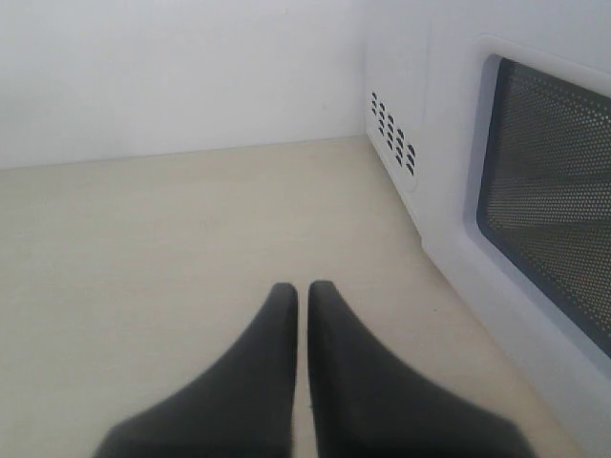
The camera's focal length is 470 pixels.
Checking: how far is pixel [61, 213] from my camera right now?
52.9cm
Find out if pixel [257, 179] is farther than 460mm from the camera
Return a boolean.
true
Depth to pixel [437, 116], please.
37.2cm
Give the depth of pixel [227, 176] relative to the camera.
59.1cm
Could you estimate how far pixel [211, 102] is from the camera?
62.6cm
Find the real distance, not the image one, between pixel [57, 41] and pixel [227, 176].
25.2cm
